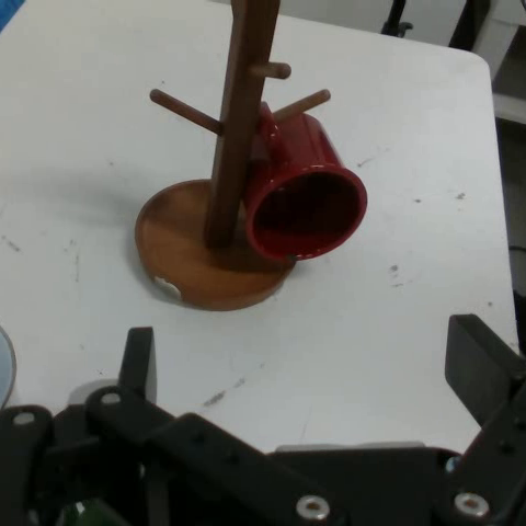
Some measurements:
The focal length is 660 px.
If you reflected this image in a mirror held along its side edge, would the reflection show the red mug to the left or right of the brown wooden mug tree? Answer: left
In the camera's view, should the gripper head left or right to get from the brown wooden mug tree to the red mug? Answer: right
